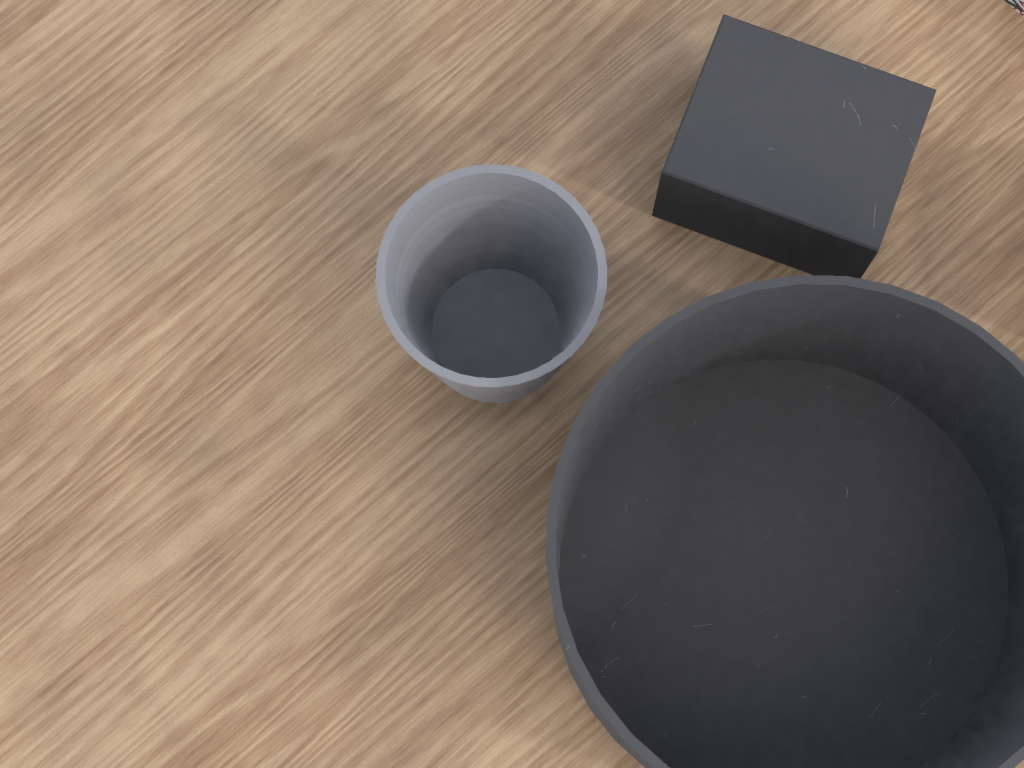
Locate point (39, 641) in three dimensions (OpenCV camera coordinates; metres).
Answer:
(-0.168, 0.091, 0.620)

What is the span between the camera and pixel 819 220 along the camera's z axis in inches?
23.61

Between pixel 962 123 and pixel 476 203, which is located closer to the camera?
pixel 476 203

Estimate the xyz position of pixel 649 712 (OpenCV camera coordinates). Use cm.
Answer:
(4.8, 11.4, 60.8)

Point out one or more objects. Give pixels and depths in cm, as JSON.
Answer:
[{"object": "cup", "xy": [491, 279], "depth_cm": 64.3}]

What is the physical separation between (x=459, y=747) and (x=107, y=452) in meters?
0.166

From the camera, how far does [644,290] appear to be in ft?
2.120

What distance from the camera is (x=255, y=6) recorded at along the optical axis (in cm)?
67.2

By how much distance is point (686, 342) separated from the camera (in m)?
0.578

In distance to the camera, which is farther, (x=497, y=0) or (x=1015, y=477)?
(x=497, y=0)

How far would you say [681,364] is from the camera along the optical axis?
60.7 cm

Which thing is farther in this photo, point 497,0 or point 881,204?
point 497,0

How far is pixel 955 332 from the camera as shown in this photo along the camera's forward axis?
0.552 meters

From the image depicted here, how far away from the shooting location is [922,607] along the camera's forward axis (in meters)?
0.615

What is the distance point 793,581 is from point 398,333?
0.170 meters

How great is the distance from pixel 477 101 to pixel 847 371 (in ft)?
0.564

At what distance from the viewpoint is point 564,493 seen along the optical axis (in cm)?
56.2

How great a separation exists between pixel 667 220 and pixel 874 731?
19.9 centimetres
